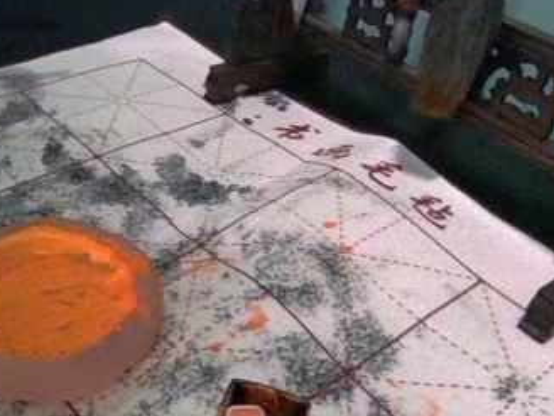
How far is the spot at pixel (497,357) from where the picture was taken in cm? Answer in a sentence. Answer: The camera sees the spot at pixel (497,357) at a depth of 29.3cm.
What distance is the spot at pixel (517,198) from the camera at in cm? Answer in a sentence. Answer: The estimated depth of the spot at pixel (517,198) from the camera is 39.3cm.
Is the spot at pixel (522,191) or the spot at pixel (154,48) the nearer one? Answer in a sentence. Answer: For the spot at pixel (522,191) versus the spot at pixel (154,48), closer to the camera is the spot at pixel (522,191).
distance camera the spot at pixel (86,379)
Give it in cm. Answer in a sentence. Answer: The distance between the lens and the spot at pixel (86,379) is 24.6cm.
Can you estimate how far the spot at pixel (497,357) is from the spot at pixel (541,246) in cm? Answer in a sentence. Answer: The segment joining the spot at pixel (541,246) and the spot at pixel (497,357) has a length of 9.2cm.
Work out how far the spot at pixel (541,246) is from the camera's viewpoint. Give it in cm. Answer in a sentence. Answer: The range from the camera to the spot at pixel (541,246) is 36.1cm.
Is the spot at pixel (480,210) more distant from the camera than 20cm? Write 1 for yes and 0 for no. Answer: 1
